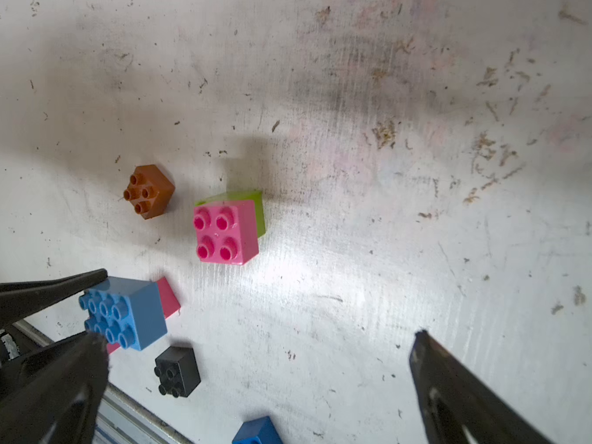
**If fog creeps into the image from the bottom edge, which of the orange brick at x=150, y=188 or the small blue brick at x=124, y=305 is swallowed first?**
The small blue brick.

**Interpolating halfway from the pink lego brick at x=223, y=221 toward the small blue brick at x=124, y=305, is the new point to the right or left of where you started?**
Left.

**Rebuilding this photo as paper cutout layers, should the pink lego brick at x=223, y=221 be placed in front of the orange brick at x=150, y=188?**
Yes.

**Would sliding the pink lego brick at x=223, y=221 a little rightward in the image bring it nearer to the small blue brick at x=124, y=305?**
No.

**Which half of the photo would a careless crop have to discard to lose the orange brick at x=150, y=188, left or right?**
Left.

